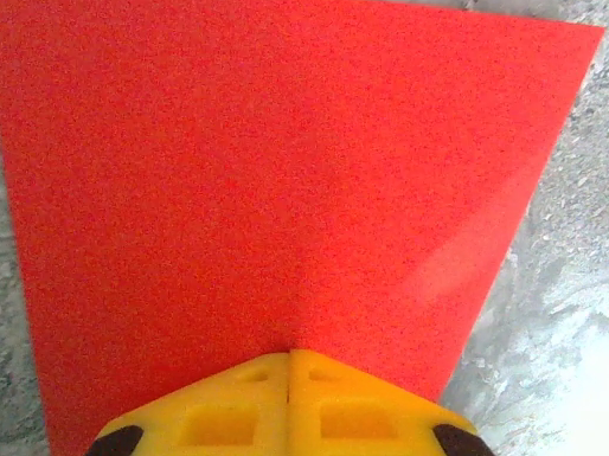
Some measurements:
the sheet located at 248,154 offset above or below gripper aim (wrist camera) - up: 0.050m
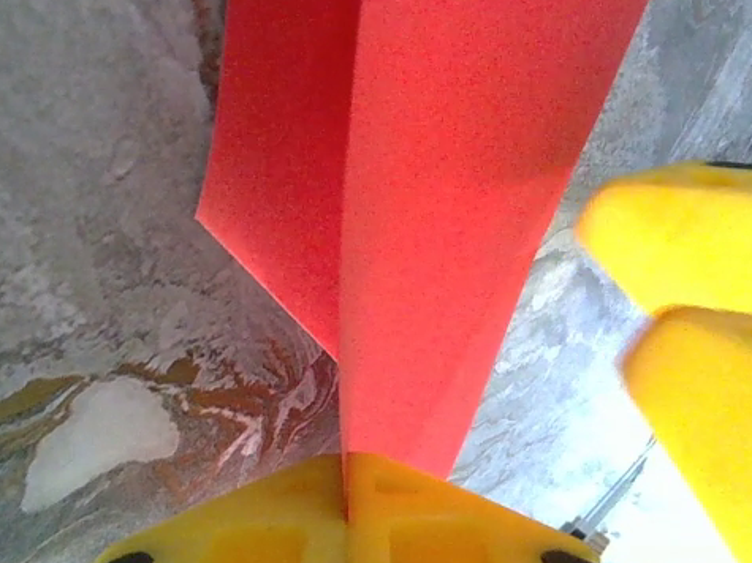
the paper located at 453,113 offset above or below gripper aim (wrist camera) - up: 0.050m
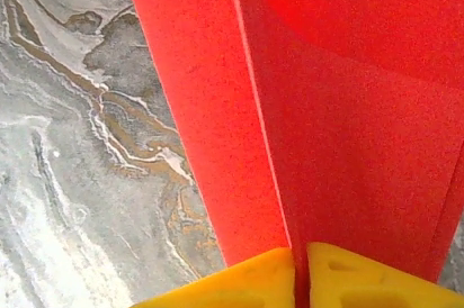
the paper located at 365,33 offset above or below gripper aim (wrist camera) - up: 0.042m
